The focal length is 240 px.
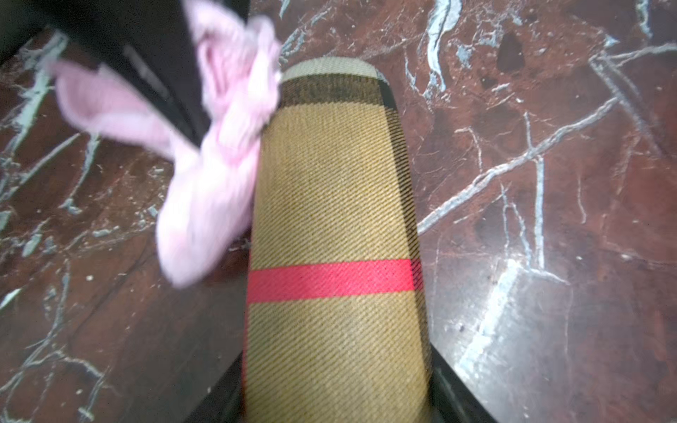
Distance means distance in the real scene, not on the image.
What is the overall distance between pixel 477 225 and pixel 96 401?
192 mm

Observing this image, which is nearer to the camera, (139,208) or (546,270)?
(546,270)

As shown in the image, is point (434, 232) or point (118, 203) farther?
point (118, 203)

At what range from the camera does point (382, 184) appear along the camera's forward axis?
79 millimetres

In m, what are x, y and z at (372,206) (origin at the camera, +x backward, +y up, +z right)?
(-0.076, 0.001, 0.011)

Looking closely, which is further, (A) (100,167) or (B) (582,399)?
(A) (100,167)

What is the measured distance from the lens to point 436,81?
13.8 centimetres

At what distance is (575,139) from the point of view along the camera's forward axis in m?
0.118

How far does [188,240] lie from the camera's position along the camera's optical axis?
0.099 metres

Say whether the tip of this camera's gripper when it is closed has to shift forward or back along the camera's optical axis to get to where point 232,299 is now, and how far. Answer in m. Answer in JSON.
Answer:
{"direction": "forward", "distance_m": 0.019}

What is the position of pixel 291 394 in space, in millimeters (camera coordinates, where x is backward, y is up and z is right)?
(-63, -46, -12)

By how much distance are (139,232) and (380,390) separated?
0.143 meters

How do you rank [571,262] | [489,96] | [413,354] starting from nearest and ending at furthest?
[413,354]
[571,262]
[489,96]

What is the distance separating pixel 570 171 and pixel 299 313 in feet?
0.454

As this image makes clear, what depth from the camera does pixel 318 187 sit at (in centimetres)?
7.7

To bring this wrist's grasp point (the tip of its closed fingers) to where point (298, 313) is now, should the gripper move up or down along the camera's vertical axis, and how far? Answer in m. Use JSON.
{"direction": "up", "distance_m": 0.023}

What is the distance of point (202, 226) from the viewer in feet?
0.315

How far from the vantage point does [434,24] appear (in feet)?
0.492

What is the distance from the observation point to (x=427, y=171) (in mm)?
122

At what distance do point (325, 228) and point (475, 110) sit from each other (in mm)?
112

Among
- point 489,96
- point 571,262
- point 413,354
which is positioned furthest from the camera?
point 489,96

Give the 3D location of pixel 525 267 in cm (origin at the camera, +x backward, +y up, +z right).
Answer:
(-10.4, -2.4, 8.2)

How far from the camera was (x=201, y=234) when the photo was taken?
0.319ft

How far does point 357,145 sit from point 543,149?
10.3cm

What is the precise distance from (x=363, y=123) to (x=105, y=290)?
0.499 feet

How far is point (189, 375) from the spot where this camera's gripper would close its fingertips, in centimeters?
7.1

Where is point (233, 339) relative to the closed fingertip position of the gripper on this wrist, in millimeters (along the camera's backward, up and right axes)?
(-14, -6, -48)
